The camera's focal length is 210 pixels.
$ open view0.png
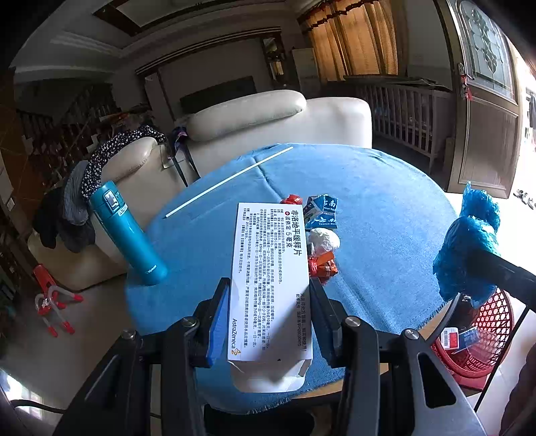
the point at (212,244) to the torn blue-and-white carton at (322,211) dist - 24.4 centimeters.
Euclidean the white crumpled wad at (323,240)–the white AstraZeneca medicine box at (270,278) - 22.9 centimeters.
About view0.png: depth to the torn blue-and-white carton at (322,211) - 41.4 centimeters.
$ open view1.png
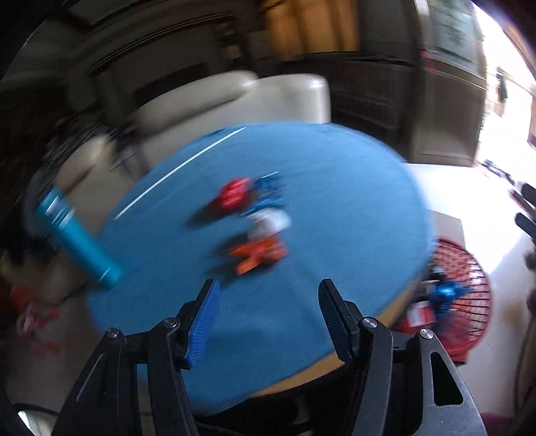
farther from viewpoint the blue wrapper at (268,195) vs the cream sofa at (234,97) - The cream sofa.
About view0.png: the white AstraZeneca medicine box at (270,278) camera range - 11.3 centimeters.
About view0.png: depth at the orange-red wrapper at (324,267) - 29.9 centimeters.
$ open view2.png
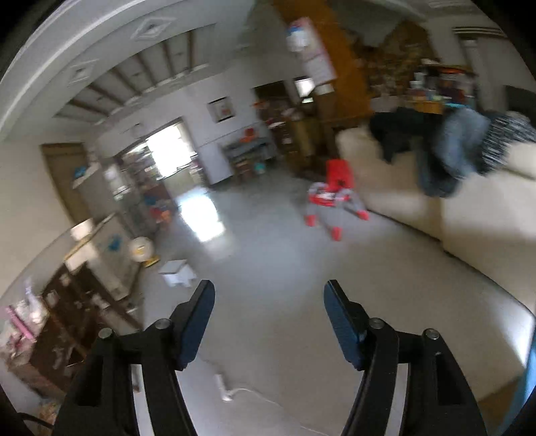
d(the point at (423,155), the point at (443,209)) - 38.3 centimeters.
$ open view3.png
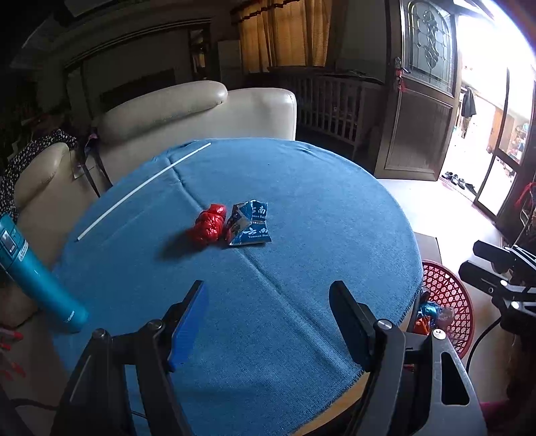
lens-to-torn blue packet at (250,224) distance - 35.0 centimeters.
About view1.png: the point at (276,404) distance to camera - 17.2 centimeters.
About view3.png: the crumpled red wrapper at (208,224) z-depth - 32.4 centimeters.
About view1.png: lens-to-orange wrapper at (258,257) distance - 30.3 centimeters.
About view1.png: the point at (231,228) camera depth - 37.8 centimeters.
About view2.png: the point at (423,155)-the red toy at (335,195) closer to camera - The point at (423,155).
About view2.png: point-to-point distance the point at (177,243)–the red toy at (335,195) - 225.9 centimeters.
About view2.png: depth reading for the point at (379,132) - 93.0 centimeters.
